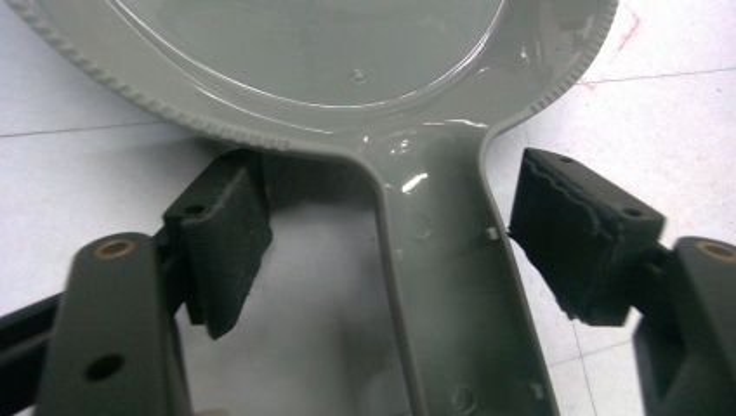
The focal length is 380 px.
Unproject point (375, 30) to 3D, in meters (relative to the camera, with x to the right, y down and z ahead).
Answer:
(0.002, -0.053, 0.111)

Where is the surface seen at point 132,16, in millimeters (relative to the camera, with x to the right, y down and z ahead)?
(-59, -48, 93)

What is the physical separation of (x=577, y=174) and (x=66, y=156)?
12.6 cm

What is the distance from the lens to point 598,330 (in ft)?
0.403

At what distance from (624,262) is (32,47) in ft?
0.488

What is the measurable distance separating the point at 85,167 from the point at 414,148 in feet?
0.283

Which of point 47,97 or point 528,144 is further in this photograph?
point 528,144

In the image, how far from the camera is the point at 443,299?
84 millimetres

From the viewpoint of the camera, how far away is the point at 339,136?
97 mm

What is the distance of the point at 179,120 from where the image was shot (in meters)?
0.072

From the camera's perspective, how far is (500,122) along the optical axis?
0.328ft

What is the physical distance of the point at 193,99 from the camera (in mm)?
84

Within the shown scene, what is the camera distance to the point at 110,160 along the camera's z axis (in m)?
0.100

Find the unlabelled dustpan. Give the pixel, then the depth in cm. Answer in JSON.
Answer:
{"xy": [348, 78], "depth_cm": 10.7}

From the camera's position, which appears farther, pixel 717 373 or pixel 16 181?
pixel 16 181

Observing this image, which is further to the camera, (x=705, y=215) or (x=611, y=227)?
(x=705, y=215)

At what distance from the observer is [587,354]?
121 millimetres

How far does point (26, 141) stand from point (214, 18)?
5.8 centimetres
